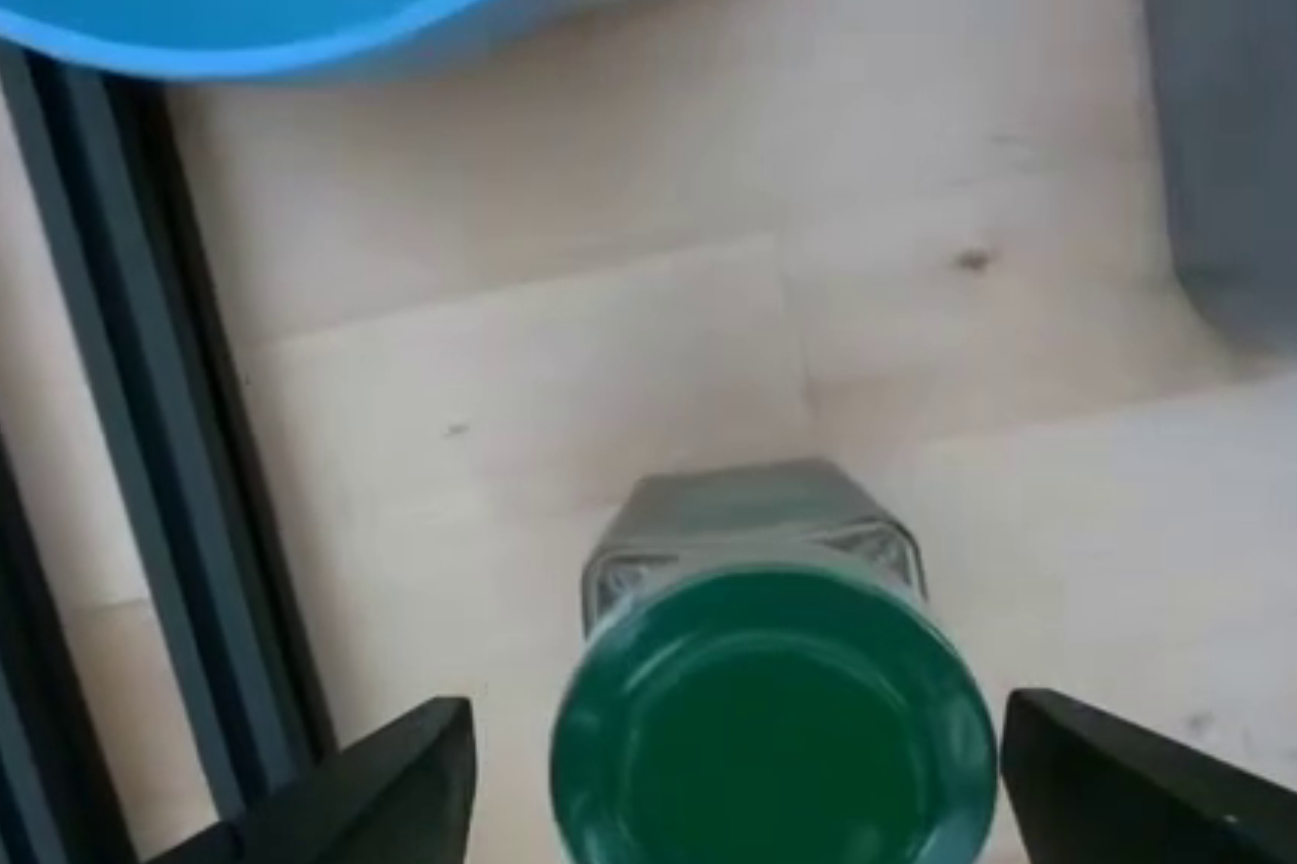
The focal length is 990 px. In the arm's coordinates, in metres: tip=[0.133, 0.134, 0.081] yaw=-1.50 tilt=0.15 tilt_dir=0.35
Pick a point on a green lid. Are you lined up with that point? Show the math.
Green lid: at (771, 768)
Going straight down, the gripper lands at: (731, 724)
Gap right in the picture ≈ 0.002 m
Gap up in the picture ≈ 0.004 m
Picture right, in the arm's axes = (cos(yaw), sin(yaw)) = (cos(-1.50), sin(-1.50)) = (0.071, -0.997)
Picture up, in the arm's axes = (-sin(yaw), cos(yaw)) = (0.997, 0.071)
Move = gap right × picture right + gap up × picture up = 0.002 × (0.071, -0.997) + 0.004 × (0.997, 0.071) = (0.004, -0.002) m
New position = tip + move = (0.133, 0.134) + (0.004, -0.002) = (0.137, 0.132) m
Length of the move = √(0.004² + (-0.002)²) = 0.004 m
Lined up (within 0.02 m)? 0.004 < 0.02, so yes
